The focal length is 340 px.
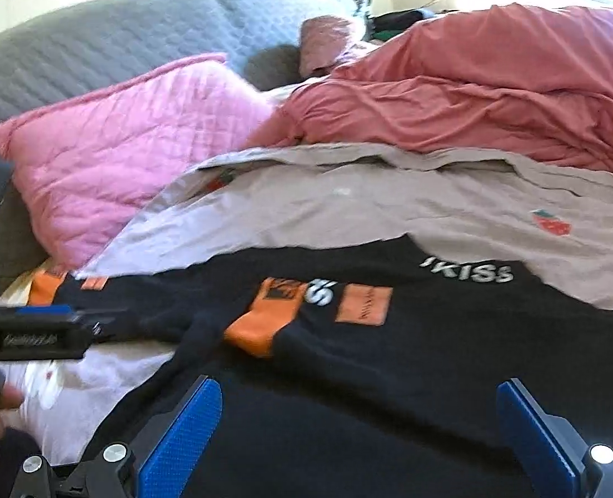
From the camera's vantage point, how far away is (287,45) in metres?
1.16

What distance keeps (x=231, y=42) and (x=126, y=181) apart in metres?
0.67

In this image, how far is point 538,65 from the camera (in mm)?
450

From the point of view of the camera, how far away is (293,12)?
1.19 metres

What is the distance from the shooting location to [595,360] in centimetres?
19.1

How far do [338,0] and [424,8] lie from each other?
1.13 m

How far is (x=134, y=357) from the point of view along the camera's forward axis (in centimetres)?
30.4

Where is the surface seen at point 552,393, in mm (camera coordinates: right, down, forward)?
(177, 103, 184)

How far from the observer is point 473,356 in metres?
0.23

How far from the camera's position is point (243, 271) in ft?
1.25

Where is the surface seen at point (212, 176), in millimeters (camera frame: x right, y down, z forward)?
(-185, -143, 642)

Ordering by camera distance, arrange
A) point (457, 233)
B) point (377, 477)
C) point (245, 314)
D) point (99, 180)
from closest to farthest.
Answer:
point (377, 477) < point (245, 314) < point (457, 233) < point (99, 180)

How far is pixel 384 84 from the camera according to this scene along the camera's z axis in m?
0.65

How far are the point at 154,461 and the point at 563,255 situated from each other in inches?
16.47

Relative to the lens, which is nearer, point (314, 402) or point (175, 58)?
point (314, 402)

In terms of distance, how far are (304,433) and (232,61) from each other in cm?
111.3

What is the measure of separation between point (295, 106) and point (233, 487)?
82.1cm

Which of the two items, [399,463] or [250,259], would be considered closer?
[399,463]

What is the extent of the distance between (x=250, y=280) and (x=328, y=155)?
331 mm

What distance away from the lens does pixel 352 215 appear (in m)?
0.47

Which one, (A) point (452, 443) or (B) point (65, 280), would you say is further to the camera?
(B) point (65, 280)

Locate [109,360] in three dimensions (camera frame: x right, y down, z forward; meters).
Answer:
(-0.213, 0.109, 0.305)

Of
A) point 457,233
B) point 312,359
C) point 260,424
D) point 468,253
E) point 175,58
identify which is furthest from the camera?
point 175,58
